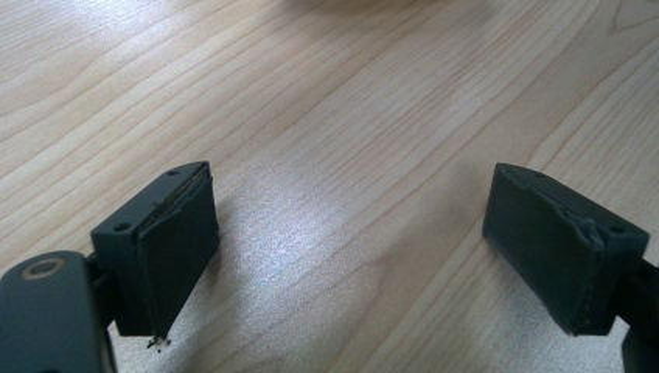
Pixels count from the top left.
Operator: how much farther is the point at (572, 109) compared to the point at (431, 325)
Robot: 3.2 cm
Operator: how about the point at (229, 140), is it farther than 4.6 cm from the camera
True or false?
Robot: True
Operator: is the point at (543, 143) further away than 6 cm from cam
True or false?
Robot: True
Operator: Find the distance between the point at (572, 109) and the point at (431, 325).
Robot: 9.6 cm
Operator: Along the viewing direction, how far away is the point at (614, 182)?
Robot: 11.1 cm
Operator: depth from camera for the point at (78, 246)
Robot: 9.8 cm
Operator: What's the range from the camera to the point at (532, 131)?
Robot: 11.9 cm
